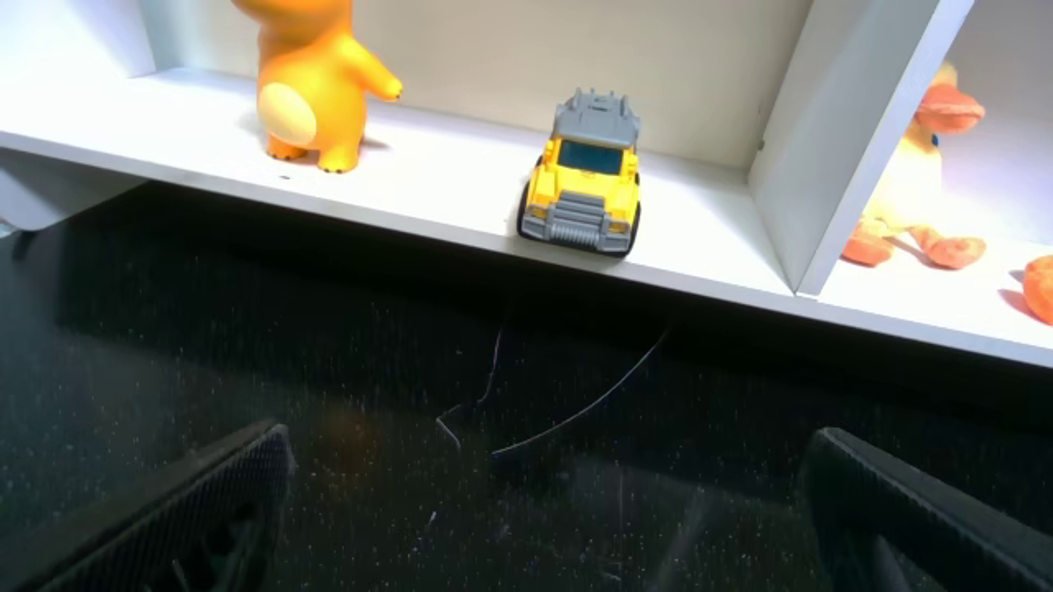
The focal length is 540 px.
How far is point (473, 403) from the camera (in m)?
0.32
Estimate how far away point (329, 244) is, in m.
0.45
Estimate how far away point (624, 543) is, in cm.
25.6
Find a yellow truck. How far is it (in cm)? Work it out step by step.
Location: (586, 173)
Endpoints: (539, 159), (638, 180)
Span in pixels = √((638 − 539)² + (180 − 159)²) = 101 px
True span ≈ 5.2 cm
Depth = focal length × true span / span in pixels = 540 × 5.2 / 101 = 27.8 cm
